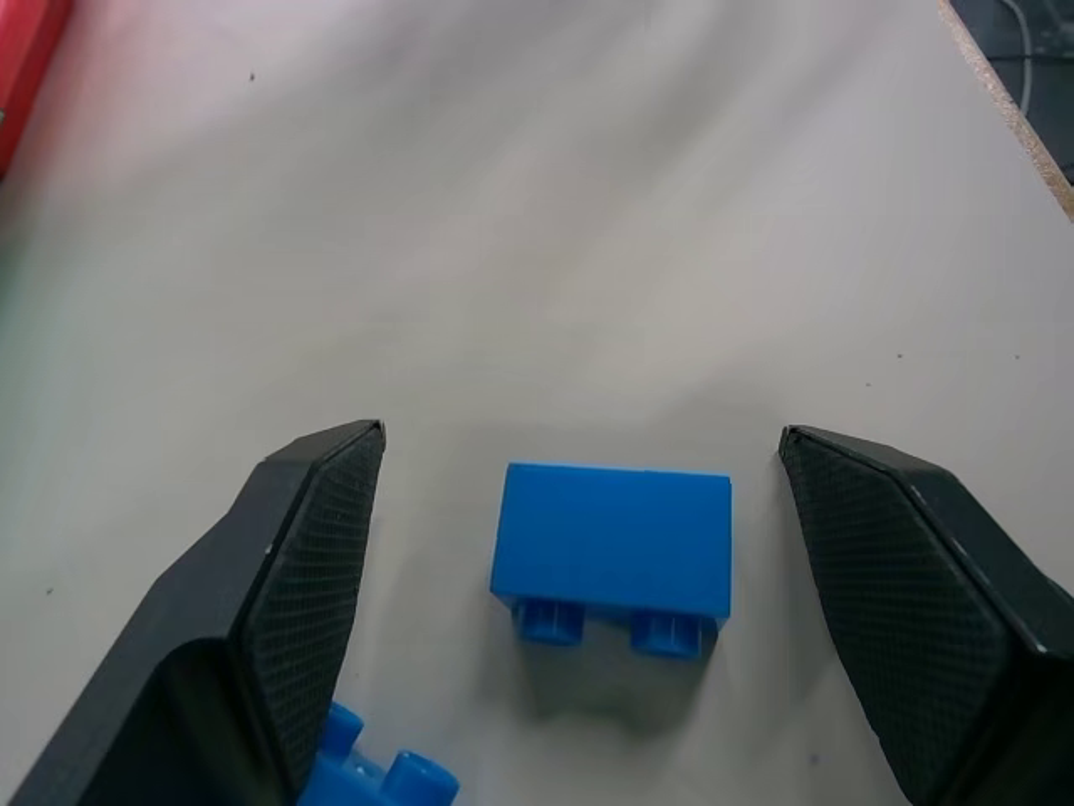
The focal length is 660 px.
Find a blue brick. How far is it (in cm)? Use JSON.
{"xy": [613, 543], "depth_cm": 8.6}
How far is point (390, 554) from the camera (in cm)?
10.6
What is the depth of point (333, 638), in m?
0.078
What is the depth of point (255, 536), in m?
0.065
